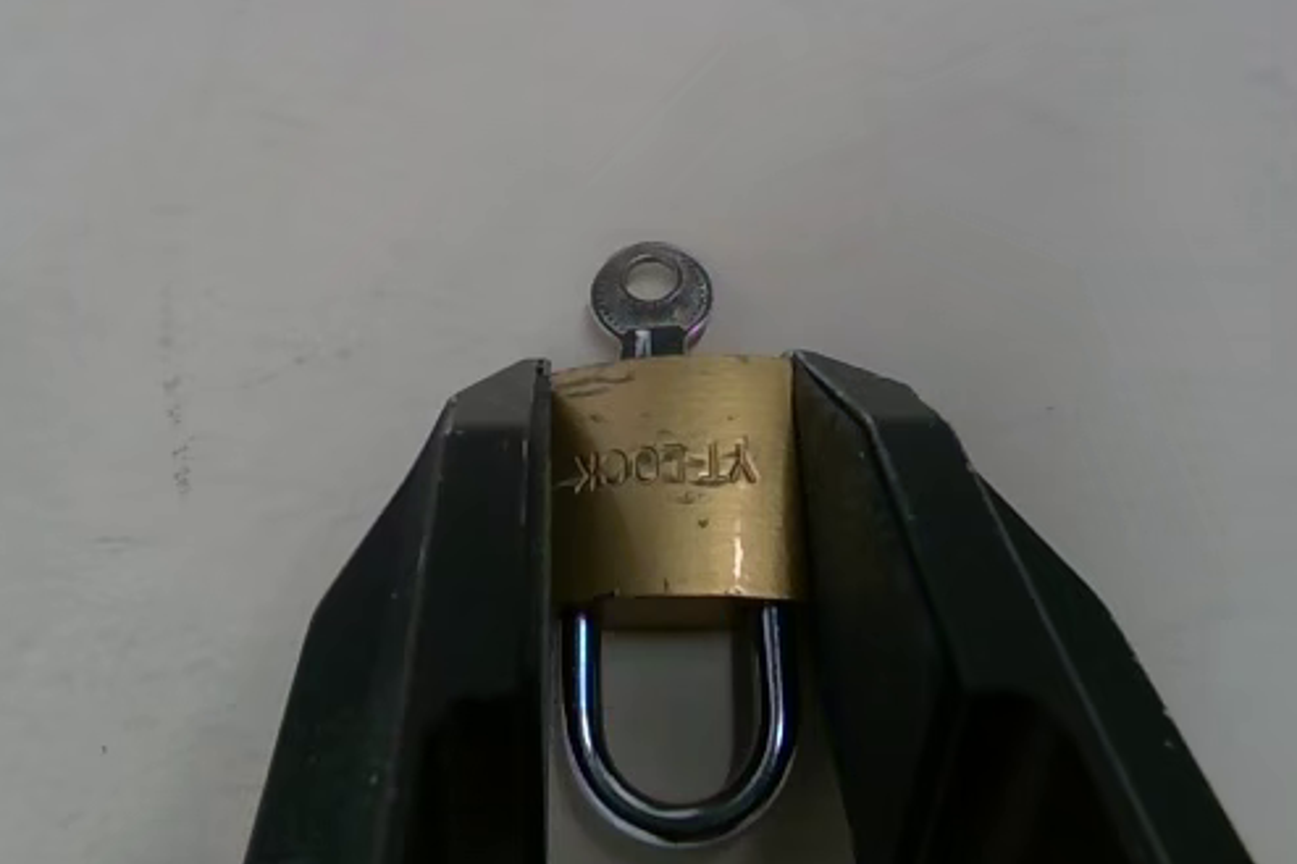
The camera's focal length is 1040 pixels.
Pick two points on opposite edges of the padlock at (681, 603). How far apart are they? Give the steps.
Real span ≈ 5.8 cm
Endpoints: (657, 245), (697, 842)
Apparent span = √((697 − 657)² + (842 − 245)²) = 598 px
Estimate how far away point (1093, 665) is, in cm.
6.3
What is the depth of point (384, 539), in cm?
7.4
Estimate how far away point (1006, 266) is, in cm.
11.3
